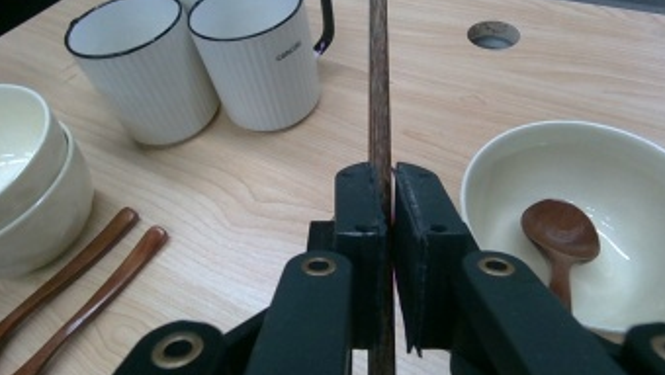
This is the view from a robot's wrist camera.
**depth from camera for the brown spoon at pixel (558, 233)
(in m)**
0.23 metres.

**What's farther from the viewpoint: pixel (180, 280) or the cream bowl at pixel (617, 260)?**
Pixel (180, 280).

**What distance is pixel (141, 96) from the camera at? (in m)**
0.32 metres.

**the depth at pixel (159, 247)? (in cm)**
30 centimetres.

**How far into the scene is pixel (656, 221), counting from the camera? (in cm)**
22 centimetres.

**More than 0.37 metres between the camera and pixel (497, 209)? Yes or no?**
No.

